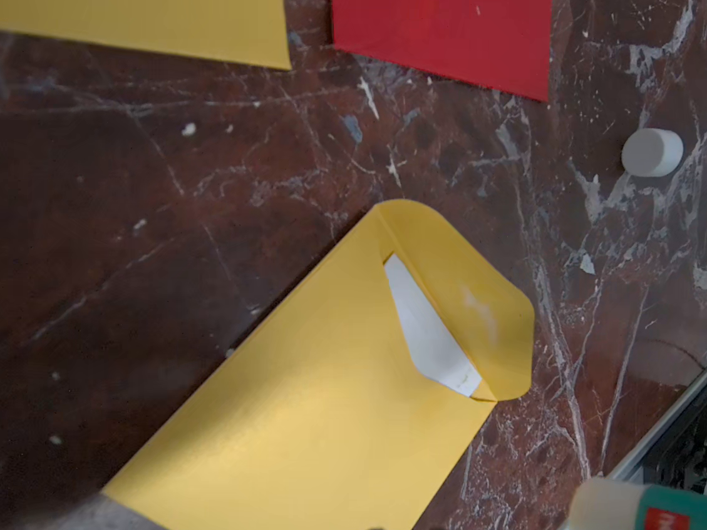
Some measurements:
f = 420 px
Q1. Let's figure out how wide the small white cap seen at [651, 152] is. Give it in m. Format: JSON
A1. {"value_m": 0.031}

